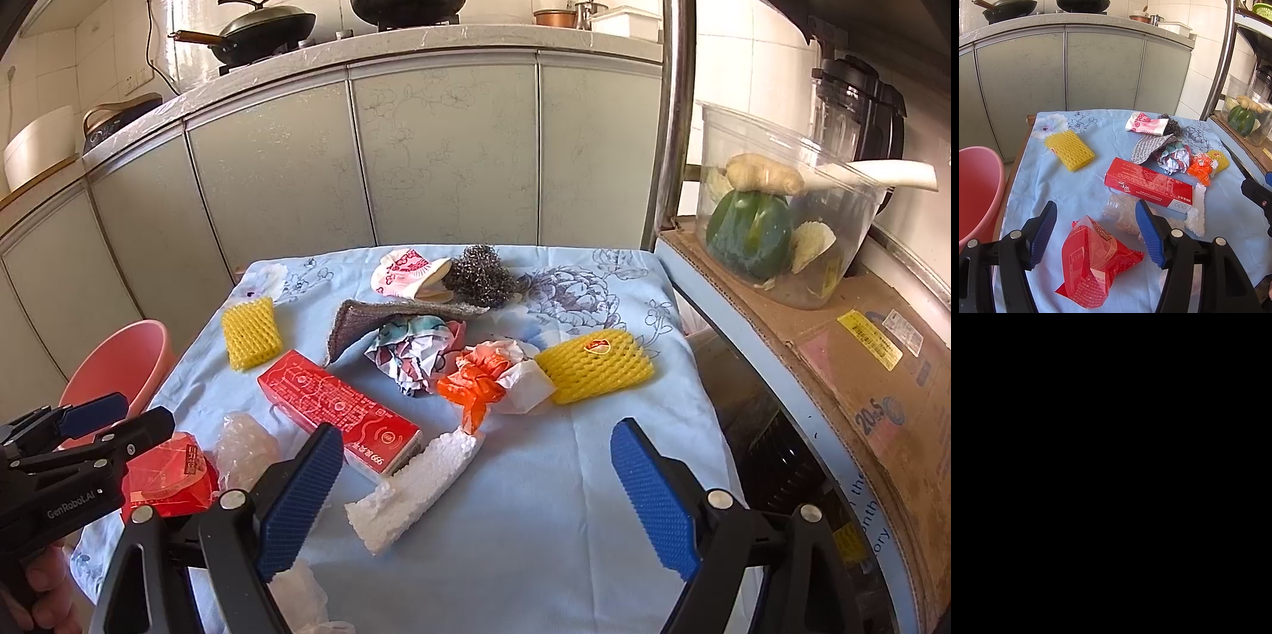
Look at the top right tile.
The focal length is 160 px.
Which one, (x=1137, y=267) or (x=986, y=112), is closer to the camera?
(x=1137, y=267)

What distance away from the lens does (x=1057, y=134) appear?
0.27 m

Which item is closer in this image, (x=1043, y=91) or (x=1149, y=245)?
(x=1149, y=245)

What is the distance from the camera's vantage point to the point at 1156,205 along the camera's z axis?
225 mm

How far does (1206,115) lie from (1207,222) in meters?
0.39

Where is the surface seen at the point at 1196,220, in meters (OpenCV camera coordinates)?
(0.117, 0.088, 0.190)

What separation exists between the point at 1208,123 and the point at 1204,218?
382mm

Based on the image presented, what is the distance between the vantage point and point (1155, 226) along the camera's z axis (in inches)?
3.30

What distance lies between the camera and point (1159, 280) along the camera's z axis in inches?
5.51

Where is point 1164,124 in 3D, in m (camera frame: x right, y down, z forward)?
(0.099, -0.064, 0.306)

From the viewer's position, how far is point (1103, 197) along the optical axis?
0.22 metres

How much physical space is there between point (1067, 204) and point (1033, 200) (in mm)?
49

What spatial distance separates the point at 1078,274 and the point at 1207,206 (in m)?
0.23

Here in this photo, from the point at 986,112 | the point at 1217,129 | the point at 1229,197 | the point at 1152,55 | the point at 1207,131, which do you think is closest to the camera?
the point at 1229,197

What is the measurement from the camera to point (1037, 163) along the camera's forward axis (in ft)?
0.80

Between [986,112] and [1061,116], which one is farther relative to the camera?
[986,112]

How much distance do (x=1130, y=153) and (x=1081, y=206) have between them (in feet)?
0.46

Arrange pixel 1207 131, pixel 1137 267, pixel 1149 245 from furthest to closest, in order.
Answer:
pixel 1207 131, pixel 1137 267, pixel 1149 245

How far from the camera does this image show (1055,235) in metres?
0.17

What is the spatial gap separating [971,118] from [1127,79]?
2.661 ft

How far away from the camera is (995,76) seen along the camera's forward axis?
0.46 metres

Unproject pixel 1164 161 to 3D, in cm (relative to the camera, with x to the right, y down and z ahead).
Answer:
(8.2, 0.8, 25.6)

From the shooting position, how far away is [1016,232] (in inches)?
2.58
